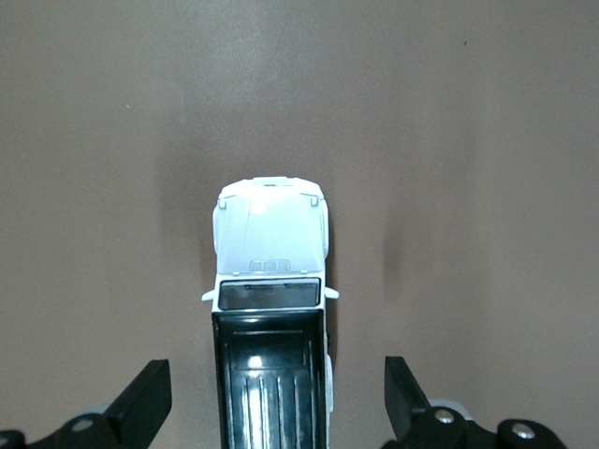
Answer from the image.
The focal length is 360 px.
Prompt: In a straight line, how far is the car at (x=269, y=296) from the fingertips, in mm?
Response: Around 40 millimeters.

